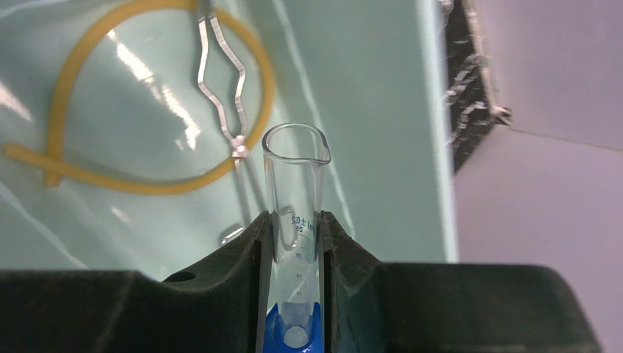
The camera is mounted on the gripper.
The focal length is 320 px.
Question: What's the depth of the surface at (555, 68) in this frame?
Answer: 15.0 inches.

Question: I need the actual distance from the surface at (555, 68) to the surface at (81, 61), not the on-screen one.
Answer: It comes to 18.8 inches.

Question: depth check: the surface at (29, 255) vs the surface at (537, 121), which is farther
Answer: The surface at (537, 121) is deeper.

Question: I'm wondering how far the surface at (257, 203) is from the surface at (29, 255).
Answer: My estimate is 6.2 inches.

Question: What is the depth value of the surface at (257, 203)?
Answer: Around 11.0 inches.

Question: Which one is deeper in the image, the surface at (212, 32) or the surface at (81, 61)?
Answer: That's the surface at (212, 32).

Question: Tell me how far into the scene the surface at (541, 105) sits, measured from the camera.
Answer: The depth is 17.1 inches.

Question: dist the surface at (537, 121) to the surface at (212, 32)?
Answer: The distance is about 18.3 inches.

